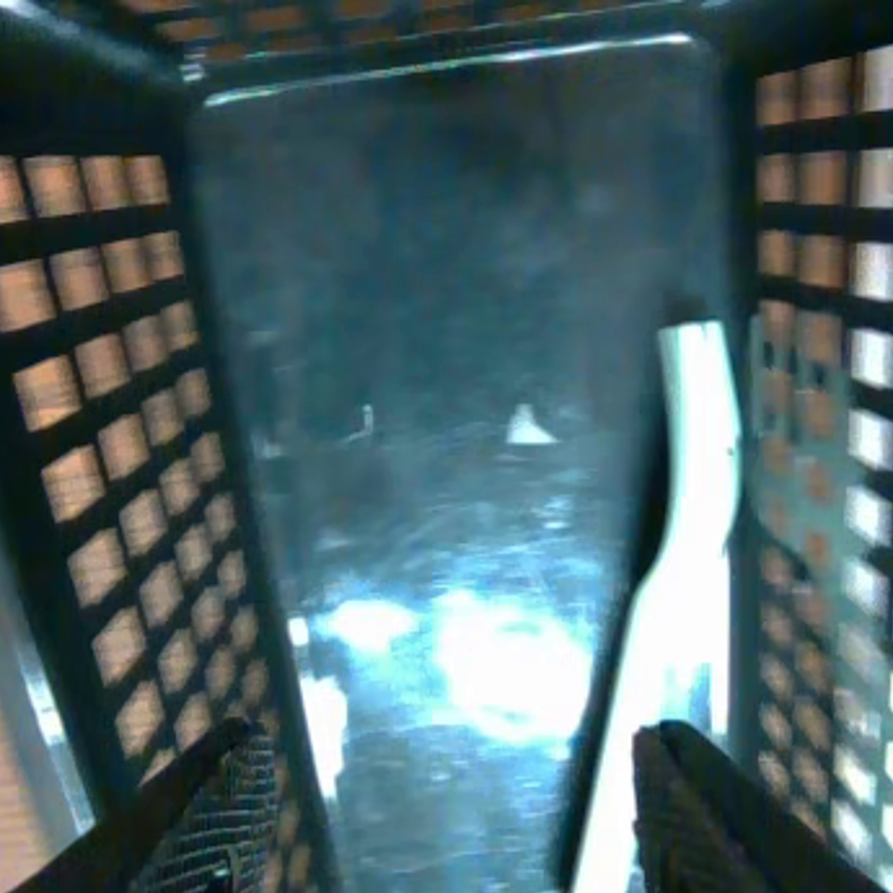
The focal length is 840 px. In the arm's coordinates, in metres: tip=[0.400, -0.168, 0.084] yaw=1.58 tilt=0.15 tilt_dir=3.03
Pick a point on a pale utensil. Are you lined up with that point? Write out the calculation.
Pale utensil: pixel (682, 570)
Going straight down, the gripper lands at: (428, 495)
Error right in the image ≈ 0.056 m
Error up in the image ≈ -0.017 m
Image right, in the arm's axes = (cos(yaw), sin(yaw)) = (cos(1.58), sin(1.58)) = (-0.009, 1.000)
Image up, in the arm's axes = (-sin(yaw), cos(yaw)) = (-1.000, -0.009)
Move = error right · image right + error up · image up = 0.056 · (-0.009, 1.000) + (-0.017) · (-1.000, -0.009) = (0.016, 0.056) m
Target = tip + move = (0.400, -0.168) + (0.016, 0.056) = (0.416, -0.112) m
Length of the move = √(0.016² + 0.056²) = 0.058 m
Lined up (within 0.02 m)? 0.058 ≥ 0.02, so no
